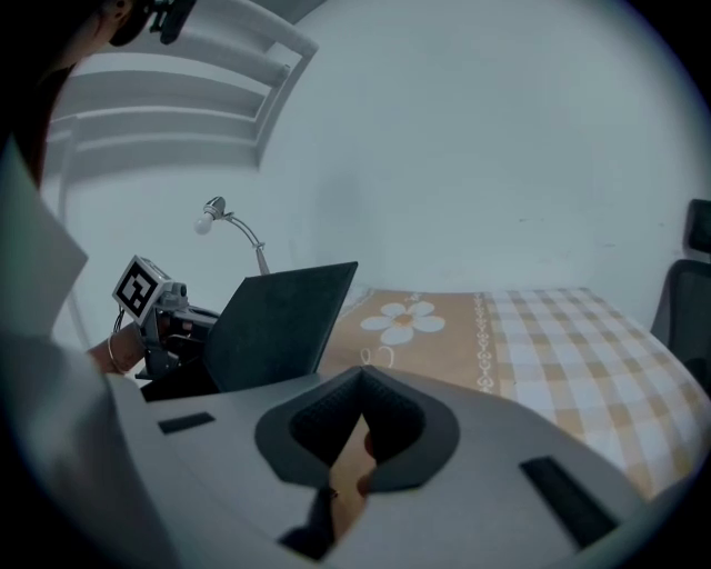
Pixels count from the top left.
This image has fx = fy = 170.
What depth would a depth sensor at the camera report for the spot at <443, 322>? Give it in inches.
Answer:
The camera depth at the spot at <443, 322> is 11.9 in.
Tell me how far into the scene the spot at <454, 253> sits, measured from the camera. Give it in inches.
Answer:
The depth of the spot at <454, 253> is 16.1 in.
The spot at <406, 285> is how far from the camera? Give it in inches.
Answer:
Along the camera's viewing axis, the spot at <406, 285> is 20.1 in out.
Estimate depth: the spot at <308, 131>. Give it in inches.
Answer:
From the lens, the spot at <308, 131> is about 20.1 in away.
How far is it from the spot at <406, 285> over to the spot at <308, 131>? Give it in inches.
Answer:
The vector from the spot at <406, 285> to the spot at <308, 131> has a length of 27.5 in.
From this vantage point, how far off is the spot at <502, 355>? Give it in inches.
Answer:
The distance from the camera to the spot at <502, 355> comes out to 7.1 in.
